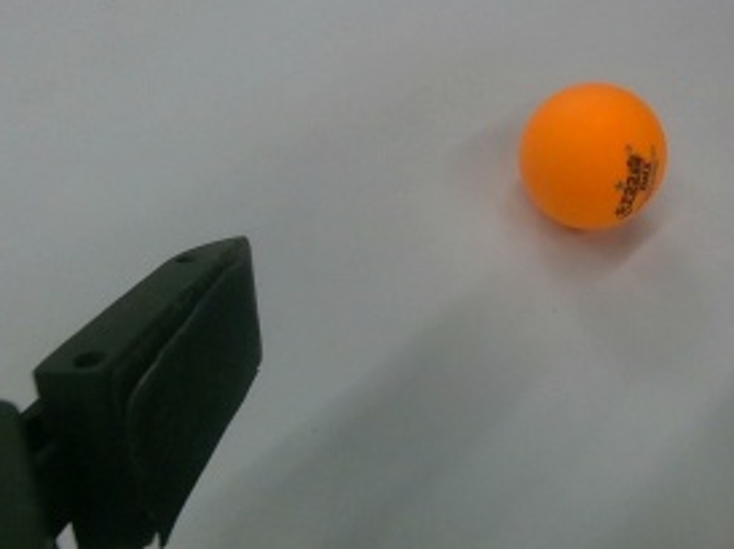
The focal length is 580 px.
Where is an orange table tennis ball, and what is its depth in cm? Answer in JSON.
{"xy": [596, 148], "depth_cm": 14.5}
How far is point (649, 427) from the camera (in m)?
0.14
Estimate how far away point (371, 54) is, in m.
0.21
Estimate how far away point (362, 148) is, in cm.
18.3
